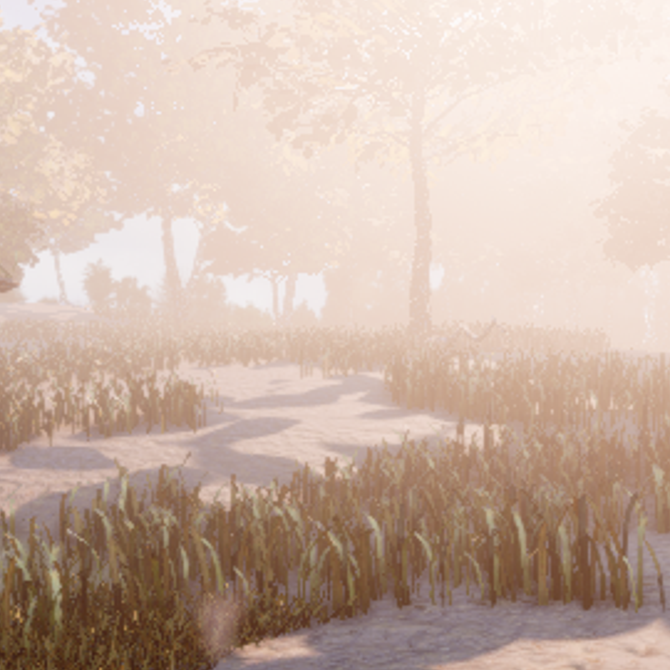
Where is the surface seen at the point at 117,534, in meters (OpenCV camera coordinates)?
(-3.25, 3.02, 11.43)

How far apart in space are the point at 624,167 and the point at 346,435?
26.9m

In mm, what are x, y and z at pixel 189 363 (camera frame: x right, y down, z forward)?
(-6790, 1512, 36631)

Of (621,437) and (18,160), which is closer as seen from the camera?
(621,437)

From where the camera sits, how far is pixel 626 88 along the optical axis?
61.4 m

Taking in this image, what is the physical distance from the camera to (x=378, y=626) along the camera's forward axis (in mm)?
8156

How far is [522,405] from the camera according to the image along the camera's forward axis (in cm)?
2041

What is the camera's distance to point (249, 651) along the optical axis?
7.55 m

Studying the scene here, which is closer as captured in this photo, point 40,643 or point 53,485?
point 40,643

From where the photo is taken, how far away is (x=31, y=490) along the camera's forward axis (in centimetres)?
1443

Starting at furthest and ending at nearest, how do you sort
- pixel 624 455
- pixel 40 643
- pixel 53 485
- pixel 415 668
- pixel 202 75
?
pixel 202 75
pixel 624 455
pixel 53 485
pixel 40 643
pixel 415 668

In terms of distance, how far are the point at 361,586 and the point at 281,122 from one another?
112ft

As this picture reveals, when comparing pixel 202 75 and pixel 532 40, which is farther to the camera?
pixel 202 75

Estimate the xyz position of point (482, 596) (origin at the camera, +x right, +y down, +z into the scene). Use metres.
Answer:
(1.70, 3.06, 8.95)

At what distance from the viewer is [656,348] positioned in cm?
6264

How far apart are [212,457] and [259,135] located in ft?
186

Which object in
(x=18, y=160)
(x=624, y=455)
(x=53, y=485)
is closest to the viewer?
(x=53, y=485)

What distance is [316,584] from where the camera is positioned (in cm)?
872

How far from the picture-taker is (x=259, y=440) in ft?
61.1

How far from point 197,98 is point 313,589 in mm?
69771

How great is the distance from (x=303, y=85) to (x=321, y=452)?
20939 mm

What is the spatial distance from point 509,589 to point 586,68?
32.3 meters

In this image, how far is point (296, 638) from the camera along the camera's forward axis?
7886 mm
